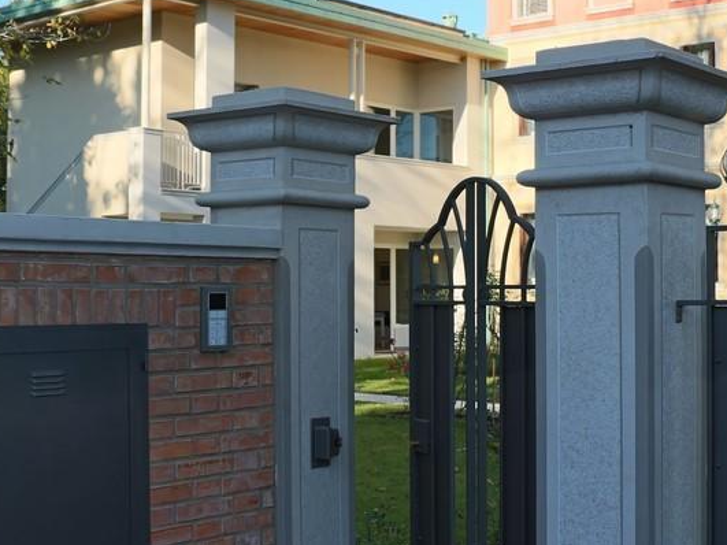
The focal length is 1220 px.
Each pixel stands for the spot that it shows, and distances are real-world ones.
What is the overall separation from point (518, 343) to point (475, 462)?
1.90 feet

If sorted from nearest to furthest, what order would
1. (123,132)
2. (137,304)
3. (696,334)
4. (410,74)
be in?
1. (696,334)
2. (137,304)
3. (123,132)
4. (410,74)

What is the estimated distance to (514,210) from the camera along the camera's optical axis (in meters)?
4.44

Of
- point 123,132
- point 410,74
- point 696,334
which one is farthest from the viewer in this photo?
point 410,74

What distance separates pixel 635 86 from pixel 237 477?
2.35 m

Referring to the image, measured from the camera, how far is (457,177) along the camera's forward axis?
26.2 meters

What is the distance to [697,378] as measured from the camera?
3796mm

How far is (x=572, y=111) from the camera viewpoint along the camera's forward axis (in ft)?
12.7

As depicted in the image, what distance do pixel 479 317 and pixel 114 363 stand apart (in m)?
1.37

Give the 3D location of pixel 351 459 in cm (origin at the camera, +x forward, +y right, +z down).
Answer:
(536, -5, 81)

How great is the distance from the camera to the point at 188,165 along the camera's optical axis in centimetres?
2168

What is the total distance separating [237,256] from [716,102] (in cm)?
205

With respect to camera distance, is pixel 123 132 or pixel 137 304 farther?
pixel 123 132

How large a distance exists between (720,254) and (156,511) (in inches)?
821

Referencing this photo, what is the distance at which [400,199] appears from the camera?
24.6 metres

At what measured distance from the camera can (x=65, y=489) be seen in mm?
4421

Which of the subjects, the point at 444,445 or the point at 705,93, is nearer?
the point at 705,93

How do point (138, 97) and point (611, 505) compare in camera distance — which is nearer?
point (611, 505)

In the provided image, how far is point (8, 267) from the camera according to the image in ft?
14.0

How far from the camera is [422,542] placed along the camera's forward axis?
5227 mm

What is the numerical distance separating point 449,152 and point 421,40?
293 centimetres

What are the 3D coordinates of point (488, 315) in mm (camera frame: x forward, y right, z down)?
(4815, 493, 170)

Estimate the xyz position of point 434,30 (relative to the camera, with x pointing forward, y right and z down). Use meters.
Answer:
(25.07, 1.47, -4.98)
